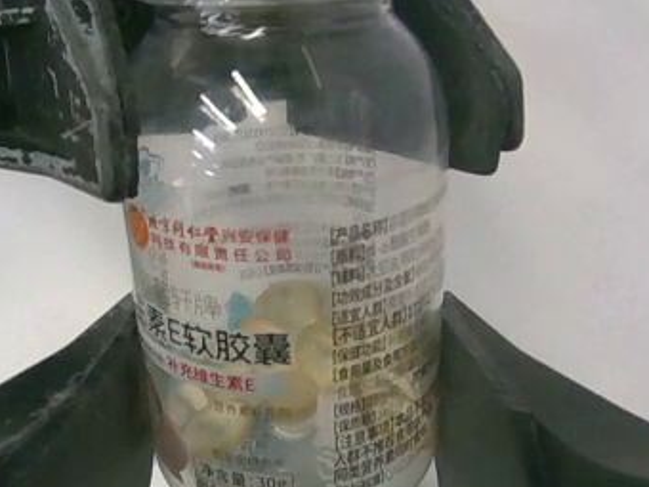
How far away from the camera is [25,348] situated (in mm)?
455

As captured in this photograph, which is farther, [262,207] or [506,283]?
[506,283]

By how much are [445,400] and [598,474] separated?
0.063 metres

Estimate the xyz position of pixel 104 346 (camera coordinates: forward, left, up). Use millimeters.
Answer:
(109, 33, -15)

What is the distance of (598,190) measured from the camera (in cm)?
41.3

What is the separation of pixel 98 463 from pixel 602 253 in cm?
34.4

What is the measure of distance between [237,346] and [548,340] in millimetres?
299

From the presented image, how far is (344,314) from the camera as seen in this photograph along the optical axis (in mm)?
105

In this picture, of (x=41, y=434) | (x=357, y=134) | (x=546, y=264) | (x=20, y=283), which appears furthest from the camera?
(x=20, y=283)

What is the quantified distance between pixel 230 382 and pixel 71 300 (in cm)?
38.7

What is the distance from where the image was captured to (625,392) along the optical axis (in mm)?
353

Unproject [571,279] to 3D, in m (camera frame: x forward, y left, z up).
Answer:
(0.389, -0.128, -0.019)

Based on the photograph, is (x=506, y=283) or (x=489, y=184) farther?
(x=489, y=184)

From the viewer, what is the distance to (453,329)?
0.120m

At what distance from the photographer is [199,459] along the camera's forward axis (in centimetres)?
11.6

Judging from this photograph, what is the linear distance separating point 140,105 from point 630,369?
319mm

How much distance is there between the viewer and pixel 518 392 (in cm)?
9.4

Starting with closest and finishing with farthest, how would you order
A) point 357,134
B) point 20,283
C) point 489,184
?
point 357,134 → point 489,184 → point 20,283

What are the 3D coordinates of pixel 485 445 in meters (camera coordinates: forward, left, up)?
(0.099, -0.021, -0.027)

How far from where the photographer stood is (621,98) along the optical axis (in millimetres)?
442

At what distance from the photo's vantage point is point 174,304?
107 mm

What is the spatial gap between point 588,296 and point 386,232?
1.003ft

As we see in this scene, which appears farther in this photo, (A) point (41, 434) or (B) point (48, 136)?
(B) point (48, 136)
